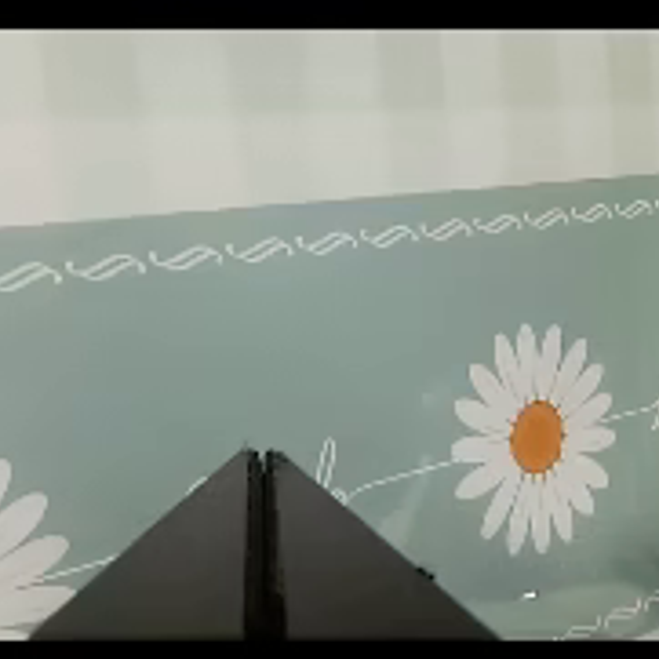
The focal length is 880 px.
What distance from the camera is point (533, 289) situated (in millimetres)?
469

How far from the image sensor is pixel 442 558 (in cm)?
43.5

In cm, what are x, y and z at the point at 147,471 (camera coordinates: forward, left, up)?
(35.0, 7.4, -5.8)

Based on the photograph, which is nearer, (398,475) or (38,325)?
(38,325)

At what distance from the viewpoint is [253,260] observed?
0.377m

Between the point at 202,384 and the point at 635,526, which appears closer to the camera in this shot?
the point at 202,384

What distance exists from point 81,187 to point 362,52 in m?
0.151

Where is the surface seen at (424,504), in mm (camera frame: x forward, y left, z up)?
(429, -46, -85)

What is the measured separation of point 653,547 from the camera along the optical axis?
0.524 meters

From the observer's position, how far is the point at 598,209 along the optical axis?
1.626ft

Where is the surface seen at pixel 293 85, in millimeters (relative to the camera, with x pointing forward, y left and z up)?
(387, 16, 107)

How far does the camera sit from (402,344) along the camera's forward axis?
1.381 ft

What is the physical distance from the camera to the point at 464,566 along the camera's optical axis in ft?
1.454

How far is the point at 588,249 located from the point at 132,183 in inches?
10.39

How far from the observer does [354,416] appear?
0.406 m

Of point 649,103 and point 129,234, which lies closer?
point 129,234

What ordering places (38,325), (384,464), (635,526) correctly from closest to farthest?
1. (38,325)
2. (384,464)
3. (635,526)

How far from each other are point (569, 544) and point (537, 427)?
0.071 meters

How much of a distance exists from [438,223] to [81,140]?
17.9 cm

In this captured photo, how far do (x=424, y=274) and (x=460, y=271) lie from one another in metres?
0.023

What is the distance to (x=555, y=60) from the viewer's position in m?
0.477

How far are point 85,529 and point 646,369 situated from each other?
33.8 cm

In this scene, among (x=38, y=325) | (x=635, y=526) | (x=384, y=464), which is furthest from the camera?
(x=635, y=526)
